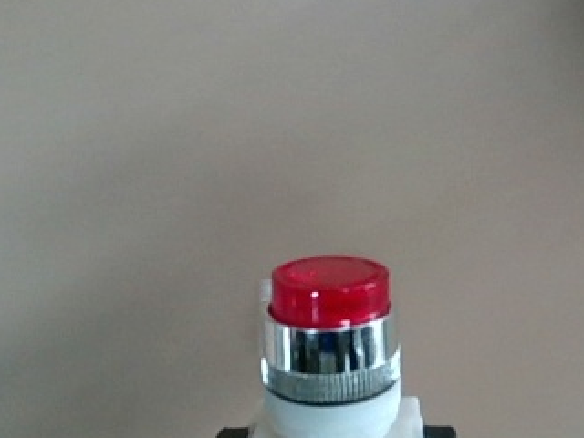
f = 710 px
- Relative to the camera, is the red-capped push button at (327, 431) farther off than point (375, 194)? Return JSON.
- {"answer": false}
- please estimate depth for point (471, 115)
Report lengths in millimetres. Return JSON.
- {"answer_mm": 371}
- Can you tell me which is farther away, point (336, 81) or point (269, 422)? Return JSON.
- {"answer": "point (336, 81)"}
- What's the depth to point (418, 137) (millimetres)? Return JSON.
- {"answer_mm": 372}
- How far is point (471, 115) to the red-capped push button at (327, 431) (millimetres)? Return JSON.
- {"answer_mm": 268}
